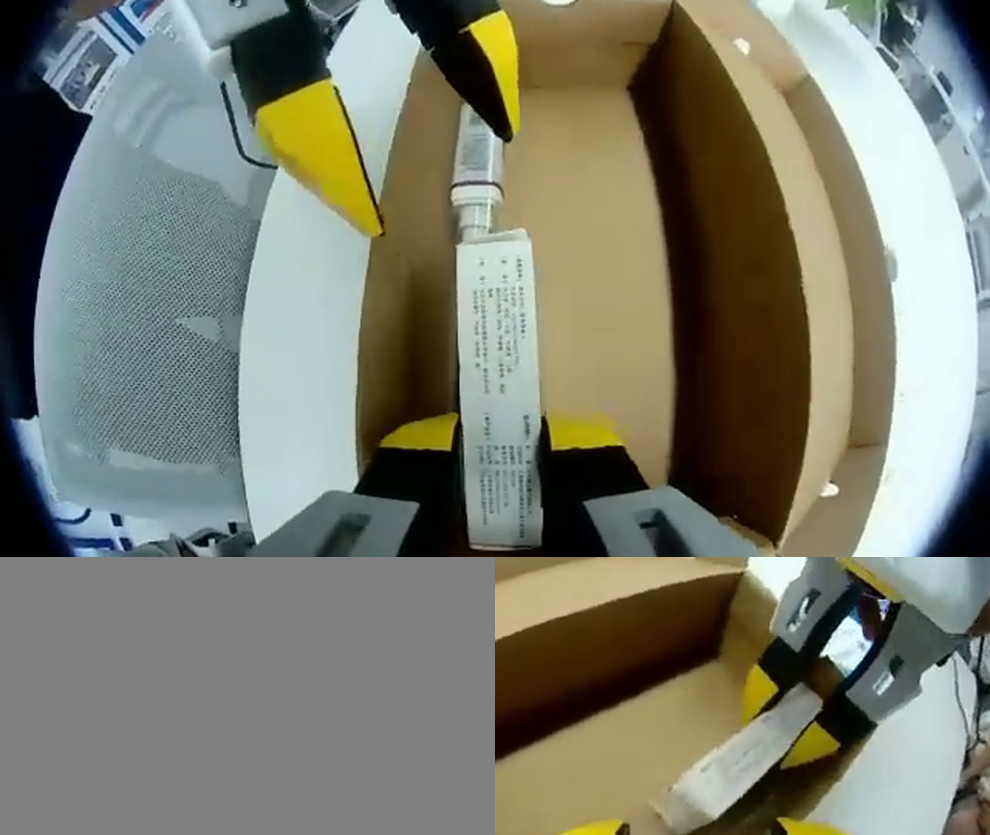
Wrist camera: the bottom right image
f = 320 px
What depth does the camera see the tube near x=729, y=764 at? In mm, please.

Looks like 160 mm.

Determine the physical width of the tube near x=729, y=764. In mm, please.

Just about 27 mm.

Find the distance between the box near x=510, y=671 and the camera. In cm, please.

Its depth is about 15.9 cm.

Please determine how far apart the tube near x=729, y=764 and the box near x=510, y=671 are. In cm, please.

About 13.2 cm, straight-line.

